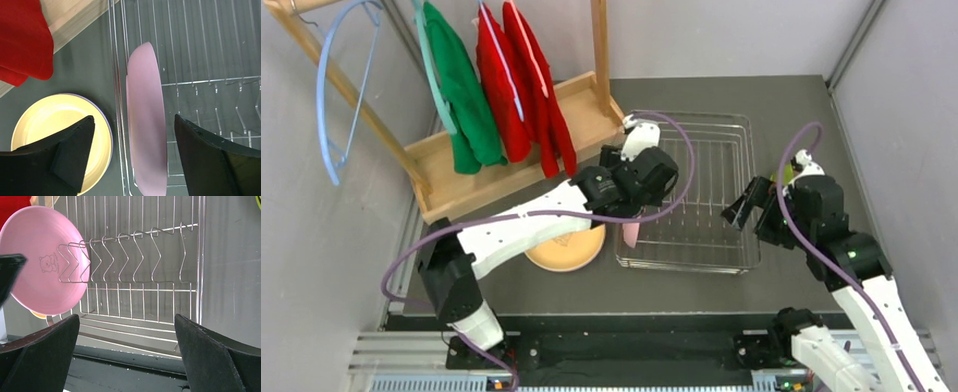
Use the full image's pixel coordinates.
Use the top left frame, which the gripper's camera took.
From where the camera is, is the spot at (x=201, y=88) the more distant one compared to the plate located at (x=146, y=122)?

yep

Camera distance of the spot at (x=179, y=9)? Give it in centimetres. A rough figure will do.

33 centimetres

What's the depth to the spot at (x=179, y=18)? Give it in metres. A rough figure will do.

0.33 metres

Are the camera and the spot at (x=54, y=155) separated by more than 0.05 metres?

yep

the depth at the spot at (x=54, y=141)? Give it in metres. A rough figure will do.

0.09 metres

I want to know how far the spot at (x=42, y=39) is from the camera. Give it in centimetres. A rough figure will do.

26 centimetres

